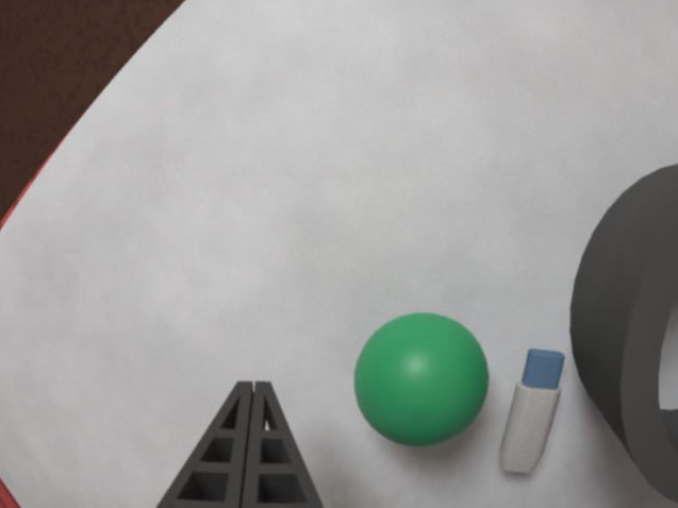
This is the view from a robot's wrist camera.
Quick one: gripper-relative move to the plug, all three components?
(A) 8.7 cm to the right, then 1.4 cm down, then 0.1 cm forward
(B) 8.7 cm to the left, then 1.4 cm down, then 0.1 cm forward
(A) 8.7 cm to the right, then 1.4 cm down, then 0.1 cm forward
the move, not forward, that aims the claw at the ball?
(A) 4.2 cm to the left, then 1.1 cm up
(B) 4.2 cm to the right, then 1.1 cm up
(B) 4.2 cm to the right, then 1.1 cm up
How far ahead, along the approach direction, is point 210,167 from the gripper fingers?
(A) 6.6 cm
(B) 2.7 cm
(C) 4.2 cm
(A) 6.6 cm
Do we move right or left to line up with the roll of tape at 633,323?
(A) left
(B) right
(B) right
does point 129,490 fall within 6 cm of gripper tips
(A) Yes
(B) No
(B) No
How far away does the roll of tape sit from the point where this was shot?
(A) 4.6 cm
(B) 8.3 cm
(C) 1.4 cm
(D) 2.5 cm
(B) 8.3 cm
